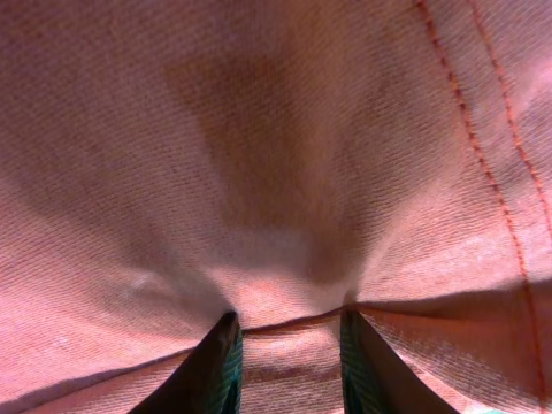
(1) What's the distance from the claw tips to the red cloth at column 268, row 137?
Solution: 54 millimeters
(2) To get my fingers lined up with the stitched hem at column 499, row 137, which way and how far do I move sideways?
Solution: right by 41 millimeters
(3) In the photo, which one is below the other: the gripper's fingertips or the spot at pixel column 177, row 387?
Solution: the spot at pixel column 177, row 387
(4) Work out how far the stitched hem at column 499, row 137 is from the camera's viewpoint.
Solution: 71 millimeters
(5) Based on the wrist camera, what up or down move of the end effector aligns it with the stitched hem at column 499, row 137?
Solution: up by 53 millimeters
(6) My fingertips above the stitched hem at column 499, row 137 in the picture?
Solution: no
